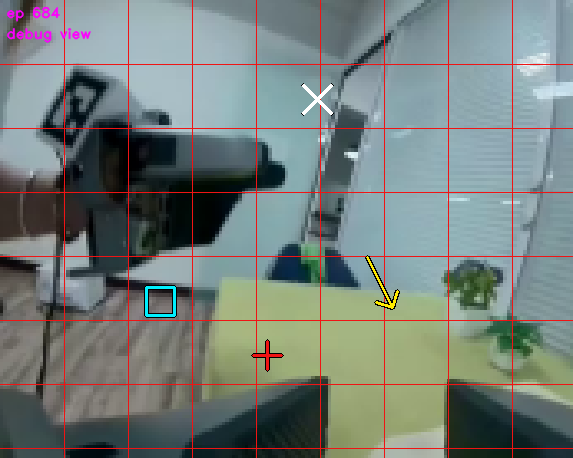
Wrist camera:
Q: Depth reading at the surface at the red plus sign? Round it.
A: Estimated at 0.3 metres.
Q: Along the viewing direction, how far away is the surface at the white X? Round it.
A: The camera is 2.2 metres from the surface at the white X.
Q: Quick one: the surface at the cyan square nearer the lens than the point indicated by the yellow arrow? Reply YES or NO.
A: NO
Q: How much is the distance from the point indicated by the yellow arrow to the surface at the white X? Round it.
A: Somewhere around 2.2 metres.
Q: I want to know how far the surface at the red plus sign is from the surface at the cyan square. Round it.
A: About 2.2 metres apart.
